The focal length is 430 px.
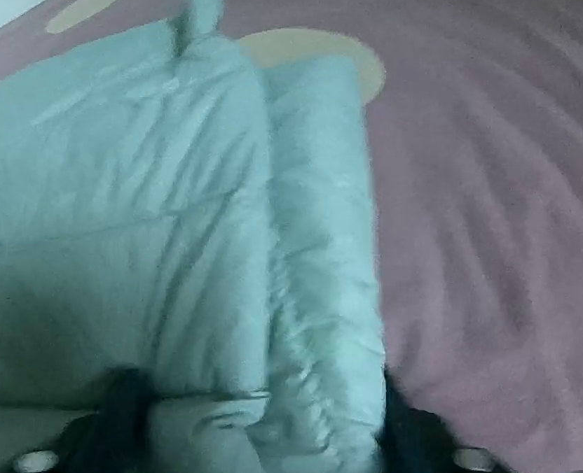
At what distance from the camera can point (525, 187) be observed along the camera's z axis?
0.14 metres

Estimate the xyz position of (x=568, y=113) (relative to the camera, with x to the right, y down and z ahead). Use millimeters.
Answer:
(124, -57, 158)

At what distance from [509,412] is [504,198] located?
0.07 m

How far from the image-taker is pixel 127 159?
0.15 m

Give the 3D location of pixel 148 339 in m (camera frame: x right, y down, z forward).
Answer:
(-0.038, 0.027, 0.107)

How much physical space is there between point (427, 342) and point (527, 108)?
119mm

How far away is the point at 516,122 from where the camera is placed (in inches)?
6.29

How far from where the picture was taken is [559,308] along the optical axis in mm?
112

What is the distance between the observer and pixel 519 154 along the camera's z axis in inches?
5.88

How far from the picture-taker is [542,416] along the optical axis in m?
0.10

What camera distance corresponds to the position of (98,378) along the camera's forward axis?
0.10 metres

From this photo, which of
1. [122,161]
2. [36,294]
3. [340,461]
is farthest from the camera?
[122,161]

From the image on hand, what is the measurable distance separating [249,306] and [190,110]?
89 millimetres

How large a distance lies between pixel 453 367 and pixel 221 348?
0.06m

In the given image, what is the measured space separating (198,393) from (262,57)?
7.29 inches

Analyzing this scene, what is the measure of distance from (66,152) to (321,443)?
153 millimetres

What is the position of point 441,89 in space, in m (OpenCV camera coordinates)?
(0.068, -0.067, 0.179)

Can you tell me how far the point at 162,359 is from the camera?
10.3 cm

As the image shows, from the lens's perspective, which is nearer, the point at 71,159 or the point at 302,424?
the point at 302,424

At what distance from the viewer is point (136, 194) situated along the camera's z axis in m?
0.14

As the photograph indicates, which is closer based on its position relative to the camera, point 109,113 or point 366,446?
point 366,446

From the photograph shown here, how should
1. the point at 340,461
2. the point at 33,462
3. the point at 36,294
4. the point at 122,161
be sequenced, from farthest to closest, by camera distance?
the point at 122,161 > the point at 36,294 > the point at 340,461 > the point at 33,462
